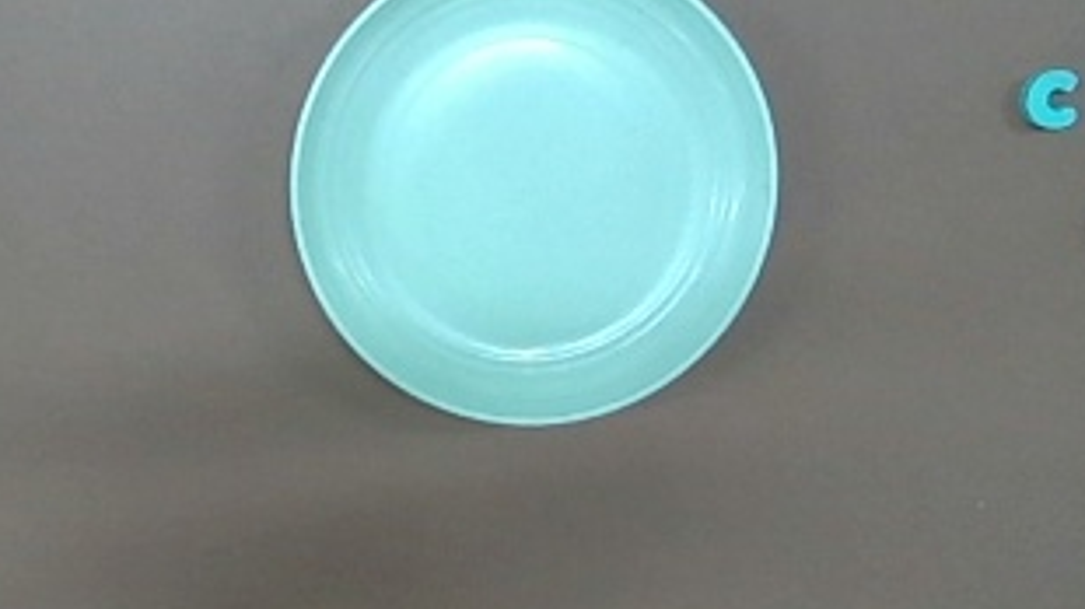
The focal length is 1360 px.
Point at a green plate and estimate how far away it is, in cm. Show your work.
Position in the image: (533, 173)
Opposite edges: (292, 182), (775, 182)
Span in the image = 775 - 292 = 483 px
True span ≈ 19.6 cm
Depth = focal length * true span / span in the image = 1360 * 19.6 / 483 = 55.2 cm
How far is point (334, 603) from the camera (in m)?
0.601
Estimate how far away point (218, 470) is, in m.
0.591
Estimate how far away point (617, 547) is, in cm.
59.9
